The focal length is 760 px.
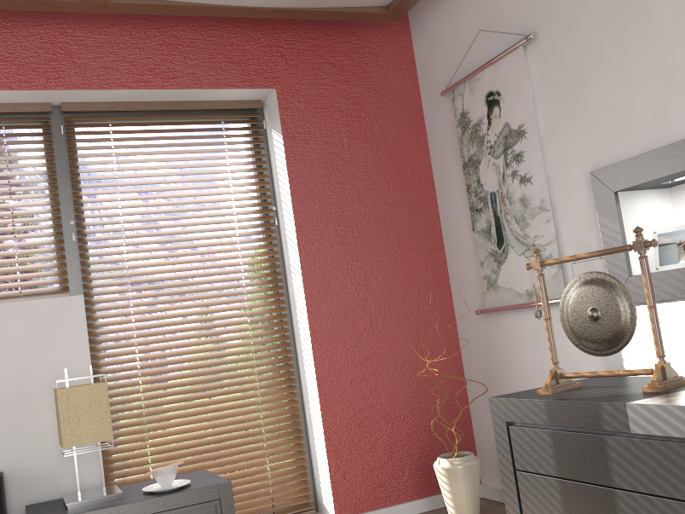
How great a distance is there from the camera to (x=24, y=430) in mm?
2875

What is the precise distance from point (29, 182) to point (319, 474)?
188cm

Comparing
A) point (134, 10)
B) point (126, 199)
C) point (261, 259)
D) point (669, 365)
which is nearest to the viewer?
point (669, 365)

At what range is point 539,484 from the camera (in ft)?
8.10

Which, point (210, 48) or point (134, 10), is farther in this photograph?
point (210, 48)

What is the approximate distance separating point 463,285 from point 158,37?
187cm

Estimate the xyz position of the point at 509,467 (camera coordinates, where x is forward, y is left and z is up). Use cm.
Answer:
(261, -57, -72)

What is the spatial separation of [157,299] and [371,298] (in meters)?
1.02

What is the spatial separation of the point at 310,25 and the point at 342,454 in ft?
6.86

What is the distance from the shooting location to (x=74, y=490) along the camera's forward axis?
115 inches

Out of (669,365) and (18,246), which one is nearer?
(669,365)

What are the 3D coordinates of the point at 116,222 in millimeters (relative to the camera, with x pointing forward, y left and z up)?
(3403, 1030, 155)

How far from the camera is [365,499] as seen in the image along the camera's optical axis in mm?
3512

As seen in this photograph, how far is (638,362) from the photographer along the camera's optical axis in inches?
110

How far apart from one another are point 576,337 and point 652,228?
0.61 meters

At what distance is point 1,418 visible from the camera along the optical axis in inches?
112

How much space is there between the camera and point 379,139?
12.6 feet

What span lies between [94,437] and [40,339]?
0.51 meters

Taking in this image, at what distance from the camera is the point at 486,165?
348cm

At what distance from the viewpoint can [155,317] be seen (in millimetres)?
3419

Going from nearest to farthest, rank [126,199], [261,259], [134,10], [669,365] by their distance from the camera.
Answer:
[669,365], [134,10], [126,199], [261,259]

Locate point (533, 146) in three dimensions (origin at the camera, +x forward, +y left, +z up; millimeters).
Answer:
(3174, -791, 459)
